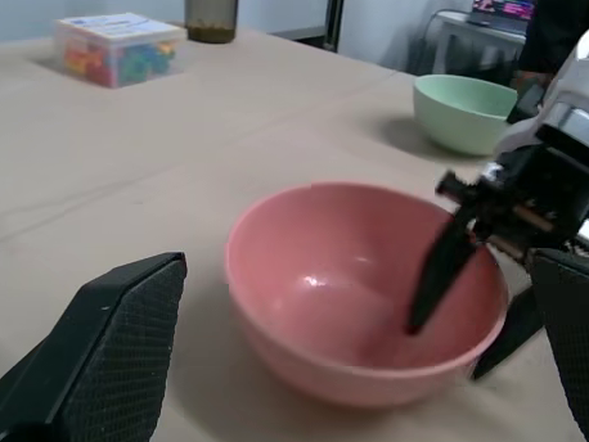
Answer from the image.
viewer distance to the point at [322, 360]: 8 in
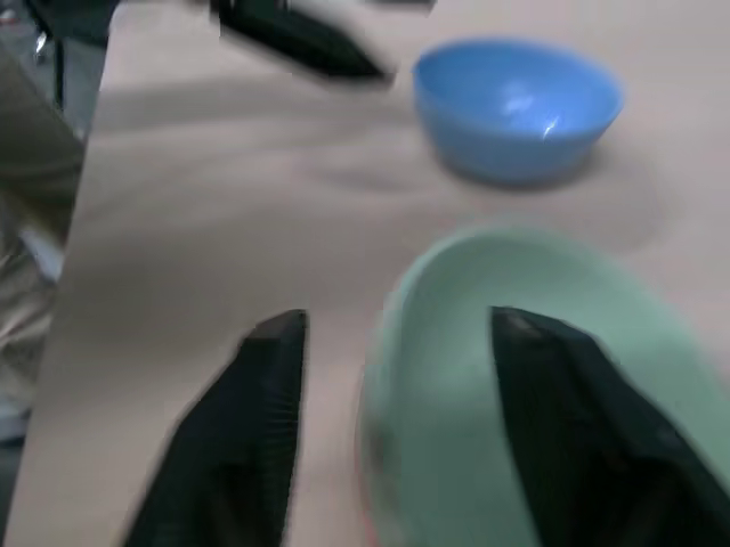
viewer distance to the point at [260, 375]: 3 in
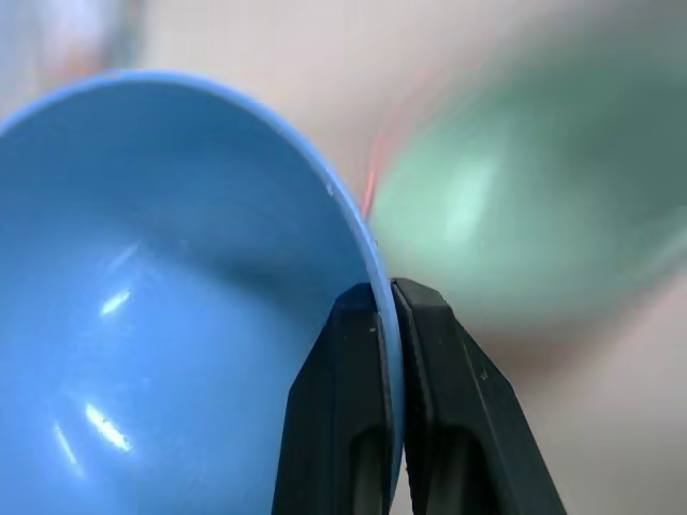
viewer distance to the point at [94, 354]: 6 in
